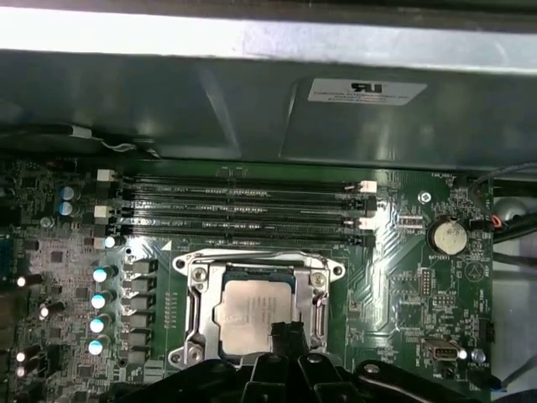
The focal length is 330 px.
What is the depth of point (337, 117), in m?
0.111
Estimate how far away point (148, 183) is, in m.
0.200
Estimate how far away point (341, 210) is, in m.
0.200
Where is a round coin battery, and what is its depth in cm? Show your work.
Position in the image: (446, 235)
Edges: (432, 222), (462, 251)
Size in pixels = sqrt((462 - 432)^2 + (251 - 222)^2) = 42 px
Actual size: about 2.4 cm
Distance from the camera = focal length * actual size / size in pixels = 330 * 2.4 / 42 = 18.9 cm
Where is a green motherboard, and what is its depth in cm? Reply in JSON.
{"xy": [404, 285], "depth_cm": 20.2}
